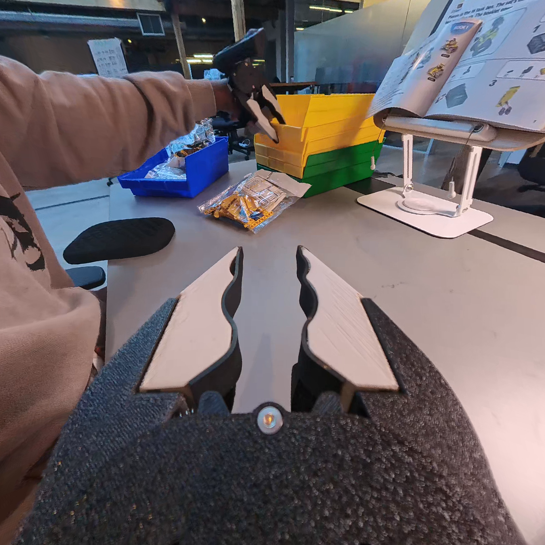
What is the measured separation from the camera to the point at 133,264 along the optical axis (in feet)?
1.26

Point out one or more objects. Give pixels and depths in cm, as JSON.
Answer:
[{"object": "grey table", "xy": [417, 284], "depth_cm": 31.6}, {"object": "top yellow bin", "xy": [333, 118], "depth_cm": 48.9}, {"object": "black chair armrest", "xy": [118, 239], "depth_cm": 41.6}, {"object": "open instruction booklet", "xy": [471, 59], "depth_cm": 32.7}, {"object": "white stand", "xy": [427, 212], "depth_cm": 46.8}, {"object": "blue bin", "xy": [191, 180], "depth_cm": 58.6}]

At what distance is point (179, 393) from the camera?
0.06 metres

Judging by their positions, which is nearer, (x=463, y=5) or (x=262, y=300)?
(x=262, y=300)

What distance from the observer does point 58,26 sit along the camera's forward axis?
4.47 m

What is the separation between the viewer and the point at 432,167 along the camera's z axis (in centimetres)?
300.0

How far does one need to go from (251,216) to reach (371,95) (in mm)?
389

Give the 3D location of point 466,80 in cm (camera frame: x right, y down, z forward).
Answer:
(27.5, -27.2, 32.4)

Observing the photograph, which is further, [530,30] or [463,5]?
[463,5]

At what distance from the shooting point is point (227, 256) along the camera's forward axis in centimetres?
12.2

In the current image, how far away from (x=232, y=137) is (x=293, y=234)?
4274 millimetres

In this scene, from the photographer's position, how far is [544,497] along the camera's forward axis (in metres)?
0.15

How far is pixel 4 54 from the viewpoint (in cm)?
452.8

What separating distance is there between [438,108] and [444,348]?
0.36 metres

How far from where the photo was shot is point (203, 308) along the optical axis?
88 millimetres

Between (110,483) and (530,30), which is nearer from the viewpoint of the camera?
(110,483)

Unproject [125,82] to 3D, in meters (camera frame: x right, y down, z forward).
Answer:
(-0.236, -0.306, 0.367)

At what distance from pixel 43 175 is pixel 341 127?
0.56 meters
